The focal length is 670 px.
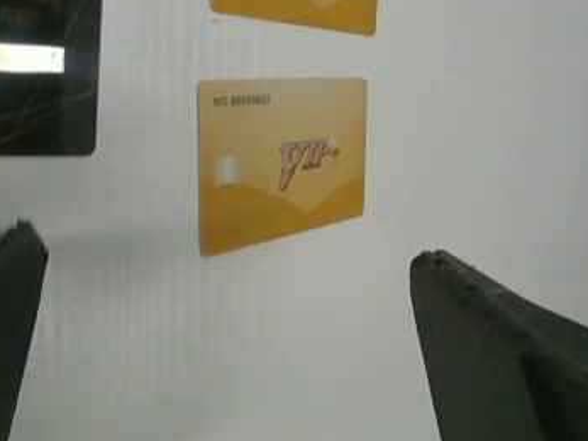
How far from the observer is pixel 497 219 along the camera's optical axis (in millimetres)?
364

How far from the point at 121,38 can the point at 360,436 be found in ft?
0.64

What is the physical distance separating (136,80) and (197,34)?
2.5 cm

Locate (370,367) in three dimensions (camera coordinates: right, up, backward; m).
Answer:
(0.032, -0.061, -0.285)

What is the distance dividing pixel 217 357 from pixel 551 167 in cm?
28.4

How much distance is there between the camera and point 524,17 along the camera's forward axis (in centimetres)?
35.6

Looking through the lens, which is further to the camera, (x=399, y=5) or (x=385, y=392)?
(x=385, y=392)

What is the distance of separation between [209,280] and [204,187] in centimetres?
2.9

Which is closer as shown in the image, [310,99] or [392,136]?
[310,99]

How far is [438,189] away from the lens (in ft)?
1.01

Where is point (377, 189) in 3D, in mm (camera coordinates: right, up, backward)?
(33, 13, -270)

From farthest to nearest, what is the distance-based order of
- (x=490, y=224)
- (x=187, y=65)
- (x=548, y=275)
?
(x=548, y=275) > (x=490, y=224) > (x=187, y=65)

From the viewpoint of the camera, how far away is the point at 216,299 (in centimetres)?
20.9

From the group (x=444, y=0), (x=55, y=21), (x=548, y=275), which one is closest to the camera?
(x=55, y=21)

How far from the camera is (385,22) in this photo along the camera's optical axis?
0.848 ft

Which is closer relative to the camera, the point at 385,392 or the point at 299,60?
the point at 299,60

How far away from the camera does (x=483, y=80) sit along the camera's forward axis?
330 millimetres

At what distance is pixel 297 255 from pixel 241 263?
28mm

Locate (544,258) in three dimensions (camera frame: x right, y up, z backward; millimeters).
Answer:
(157, -24, -427)

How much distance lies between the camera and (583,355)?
8.8 centimetres

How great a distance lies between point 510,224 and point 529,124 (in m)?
0.06

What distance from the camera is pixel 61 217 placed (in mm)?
163

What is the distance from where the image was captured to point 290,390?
0.806ft
